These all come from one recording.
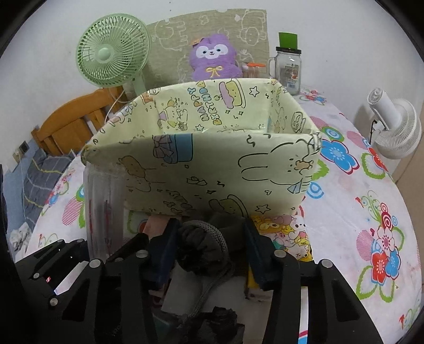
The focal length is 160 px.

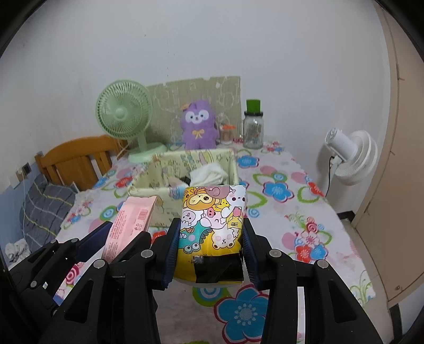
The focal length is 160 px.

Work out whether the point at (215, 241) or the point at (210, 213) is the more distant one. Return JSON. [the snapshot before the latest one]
{"value": "point at (210, 213)"}

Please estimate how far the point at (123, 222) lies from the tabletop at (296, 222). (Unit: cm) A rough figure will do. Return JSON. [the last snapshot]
{"value_cm": 31}

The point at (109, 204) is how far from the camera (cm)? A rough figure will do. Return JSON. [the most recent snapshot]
{"value_cm": 39}

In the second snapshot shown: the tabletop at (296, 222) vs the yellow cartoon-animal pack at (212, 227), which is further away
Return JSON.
{"value": "tabletop"}

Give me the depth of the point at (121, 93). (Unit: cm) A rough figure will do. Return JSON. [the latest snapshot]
{"value_cm": 42}

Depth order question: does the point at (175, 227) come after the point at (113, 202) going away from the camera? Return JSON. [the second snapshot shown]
{"value": false}

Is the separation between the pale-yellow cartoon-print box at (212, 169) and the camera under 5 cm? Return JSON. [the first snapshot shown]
{"value": false}

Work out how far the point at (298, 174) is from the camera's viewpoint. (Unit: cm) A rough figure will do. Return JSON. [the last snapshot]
{"value_cm": 44}

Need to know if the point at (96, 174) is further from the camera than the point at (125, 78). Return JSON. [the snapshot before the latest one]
{"value": false}

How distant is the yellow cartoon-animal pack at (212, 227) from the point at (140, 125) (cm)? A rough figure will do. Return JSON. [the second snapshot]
{"value_cm": 52}

